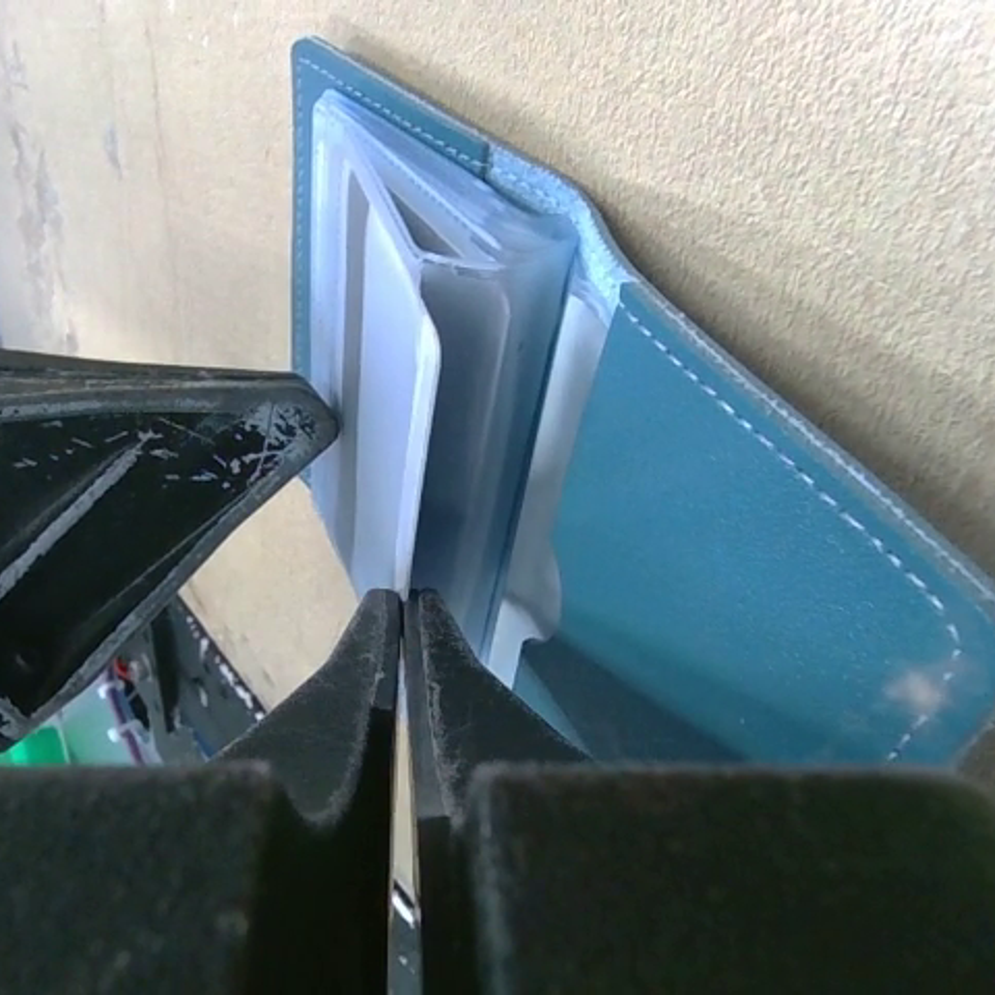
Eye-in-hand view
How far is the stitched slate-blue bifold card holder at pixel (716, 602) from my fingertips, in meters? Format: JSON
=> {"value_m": 0.054}
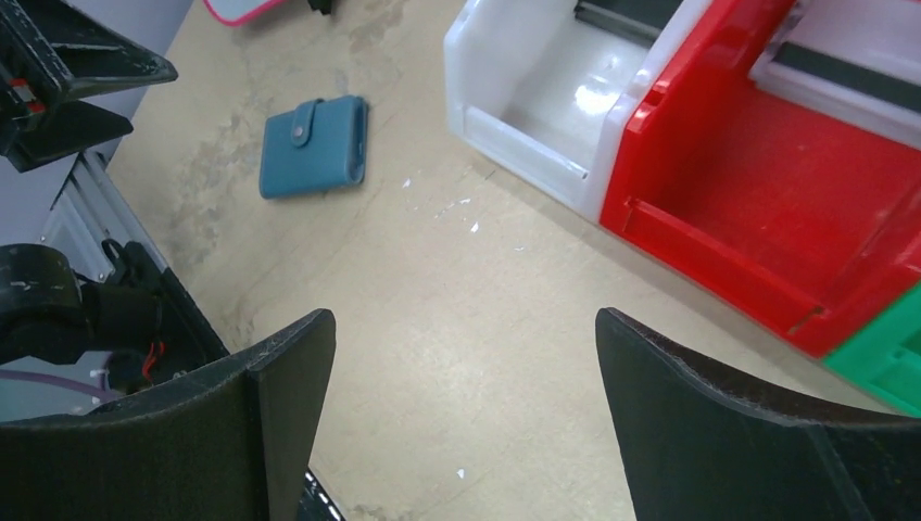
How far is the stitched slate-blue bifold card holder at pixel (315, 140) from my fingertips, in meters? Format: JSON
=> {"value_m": 0.294}
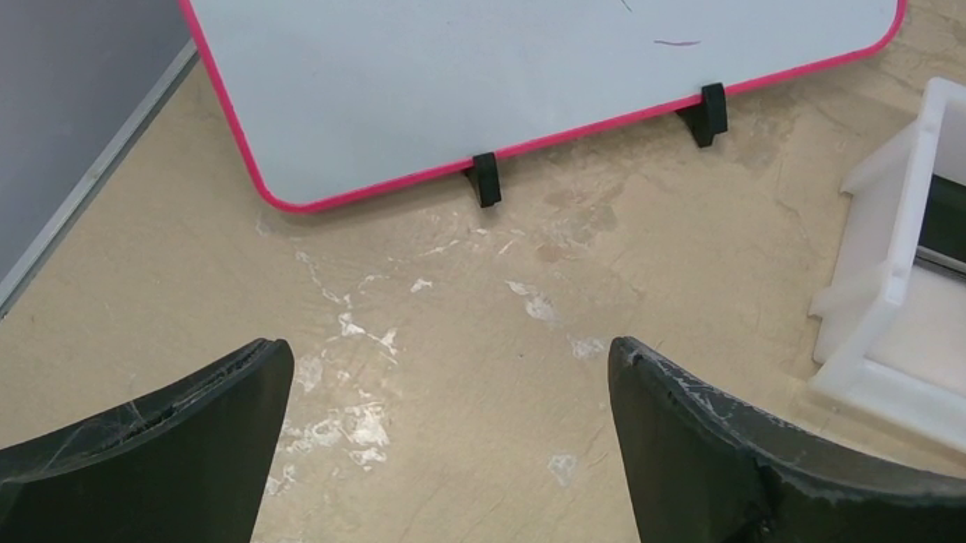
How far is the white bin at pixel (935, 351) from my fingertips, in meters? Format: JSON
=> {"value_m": 0.352}
